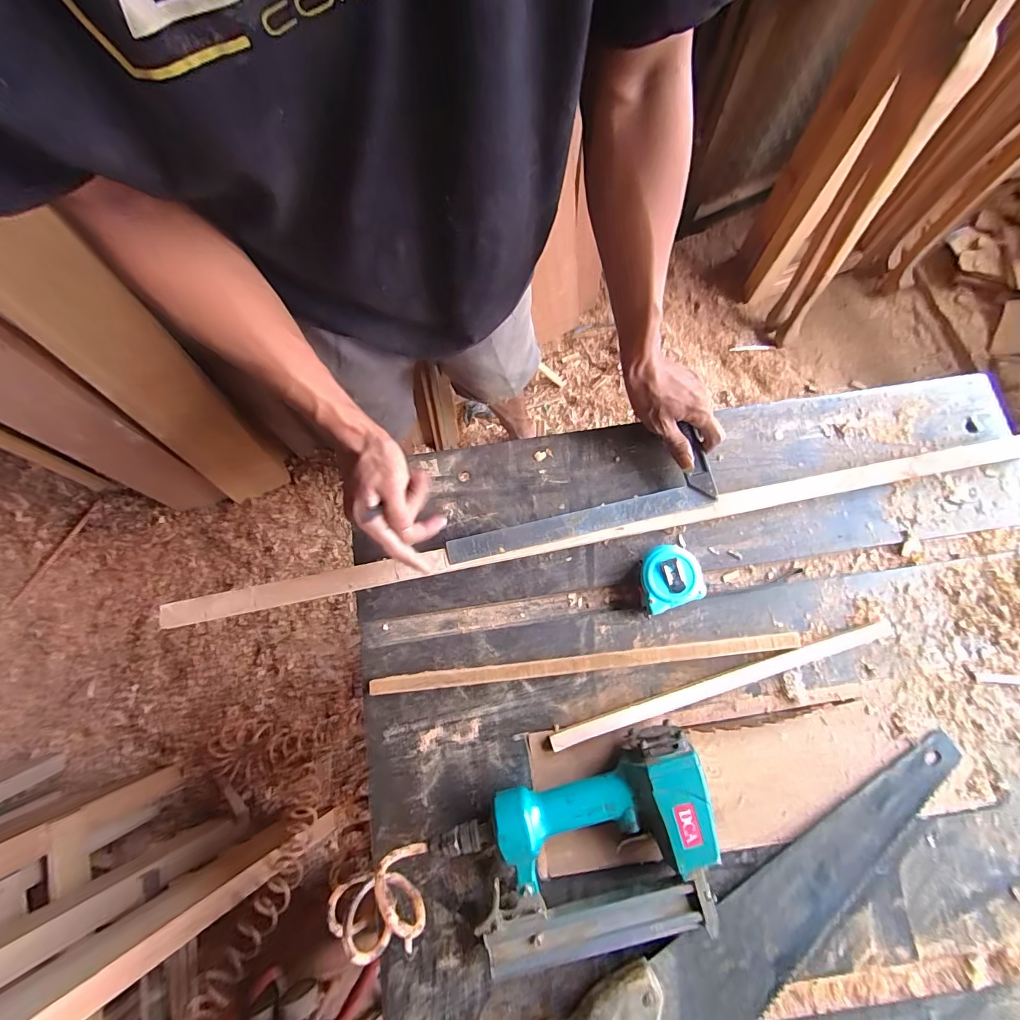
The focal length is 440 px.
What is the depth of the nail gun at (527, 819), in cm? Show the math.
Endpoints: (475, 934), (716, 829)
True size ≈ 24.0 cm
Size in pixels = sqrt((716 - 475)^2 + (934 - 829)^2) = 263 px
Depth = focal length * true size / size in pixels = 440 * 24.0 / 263 = 40.2 cm
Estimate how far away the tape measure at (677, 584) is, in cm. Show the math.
Endpoints: (666, 543), (666, 612)
True size ≈ 7.4 cm
Size in pixels = 612 - 543 = 69 px
Depth = focal length * true size / size in pixels = 440 * 7.4 / 69 = 47.2 cm
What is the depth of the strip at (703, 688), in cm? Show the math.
Endpoints: (549, 745), (892, 626)
True size ≈ 37.8 cm
Size in pixels = sqrt((892 - 549)^2 + (745 - 626)^2) = 363 px
Depth = focal length * true size / size in pixels = 440 * 37.8 / 363 = 45.8 cm
